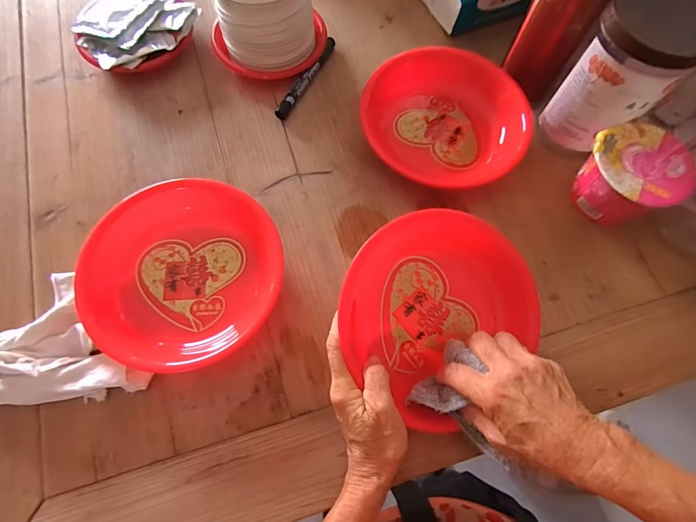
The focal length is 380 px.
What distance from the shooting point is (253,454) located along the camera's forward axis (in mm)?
350

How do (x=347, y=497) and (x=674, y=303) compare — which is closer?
(x=347, y=497)

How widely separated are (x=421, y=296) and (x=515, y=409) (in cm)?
12.8

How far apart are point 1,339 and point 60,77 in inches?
13.29

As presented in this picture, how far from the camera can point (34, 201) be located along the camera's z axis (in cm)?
42.7

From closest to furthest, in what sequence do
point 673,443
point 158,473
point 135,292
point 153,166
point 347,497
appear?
point 347,497 → point 158,473 → point 135,292 → point 153,166 → point 673,443

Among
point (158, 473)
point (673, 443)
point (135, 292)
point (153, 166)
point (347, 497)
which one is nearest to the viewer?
point (347, 497)

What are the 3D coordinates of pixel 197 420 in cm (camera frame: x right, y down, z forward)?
(-14.1, 15.0, 35.7)

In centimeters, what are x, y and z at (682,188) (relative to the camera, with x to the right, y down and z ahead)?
(32.5, -7.0, 36.9)

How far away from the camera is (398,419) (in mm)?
303

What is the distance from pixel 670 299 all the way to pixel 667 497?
0.249 metres

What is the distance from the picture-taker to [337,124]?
471 mm

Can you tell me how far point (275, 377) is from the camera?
37.0 cm

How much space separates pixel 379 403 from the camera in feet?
0.984

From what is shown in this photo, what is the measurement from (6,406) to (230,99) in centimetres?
39.9

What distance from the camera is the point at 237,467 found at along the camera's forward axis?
0.346 metres

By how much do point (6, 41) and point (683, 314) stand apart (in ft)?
2.891

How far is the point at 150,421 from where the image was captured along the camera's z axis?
35.7 cm

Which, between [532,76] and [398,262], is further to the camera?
[532,76]

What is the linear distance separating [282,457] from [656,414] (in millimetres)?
773

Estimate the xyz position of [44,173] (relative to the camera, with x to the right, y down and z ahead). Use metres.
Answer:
(-0.352, -0.101, 0.442)

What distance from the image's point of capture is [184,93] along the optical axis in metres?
0.482

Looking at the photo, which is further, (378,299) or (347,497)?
(378,299)
